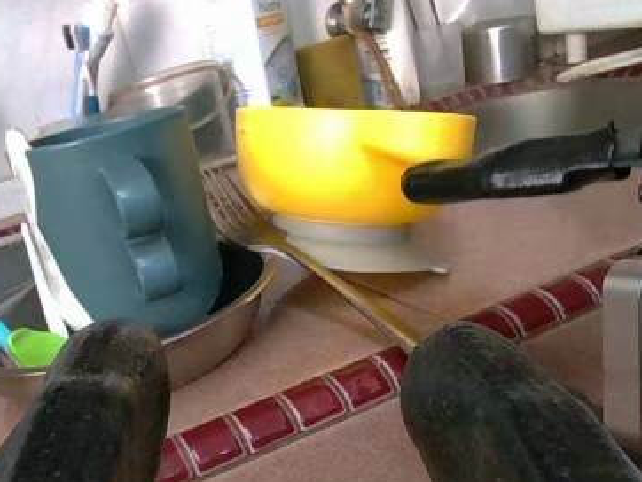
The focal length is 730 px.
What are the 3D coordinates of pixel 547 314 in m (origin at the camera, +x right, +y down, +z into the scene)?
(0.087, 0.029, 0.287)

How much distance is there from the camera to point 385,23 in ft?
2.67

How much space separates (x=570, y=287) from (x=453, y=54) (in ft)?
2.05

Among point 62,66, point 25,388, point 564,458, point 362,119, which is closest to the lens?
point 564,458

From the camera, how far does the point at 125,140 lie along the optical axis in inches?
10.72

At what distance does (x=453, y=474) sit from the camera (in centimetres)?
9.1

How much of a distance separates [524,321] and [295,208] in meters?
0.10

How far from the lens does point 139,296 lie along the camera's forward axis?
278 mm

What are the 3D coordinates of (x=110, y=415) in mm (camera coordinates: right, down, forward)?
(-22, 18, 71)

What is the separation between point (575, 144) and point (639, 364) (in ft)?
0.29

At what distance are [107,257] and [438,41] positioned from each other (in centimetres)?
66.4

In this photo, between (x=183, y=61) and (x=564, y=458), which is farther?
(x=183, y=61)

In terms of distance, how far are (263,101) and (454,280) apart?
44.5 centimetres

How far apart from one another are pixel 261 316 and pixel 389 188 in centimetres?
8.1

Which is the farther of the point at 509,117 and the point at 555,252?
the point at 509,117

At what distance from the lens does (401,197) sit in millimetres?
298

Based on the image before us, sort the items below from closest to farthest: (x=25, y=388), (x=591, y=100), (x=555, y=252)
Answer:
(x=25, y=388) → (x=555, y=252) → (x=591, y=100)

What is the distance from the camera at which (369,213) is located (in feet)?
0.99

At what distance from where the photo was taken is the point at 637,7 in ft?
2.55

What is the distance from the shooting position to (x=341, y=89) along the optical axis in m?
0.83

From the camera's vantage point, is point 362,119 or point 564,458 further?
point 362,119

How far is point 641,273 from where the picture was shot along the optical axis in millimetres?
147

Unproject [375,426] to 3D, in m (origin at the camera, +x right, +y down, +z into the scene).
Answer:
(0.019, 0.066, 0.255)
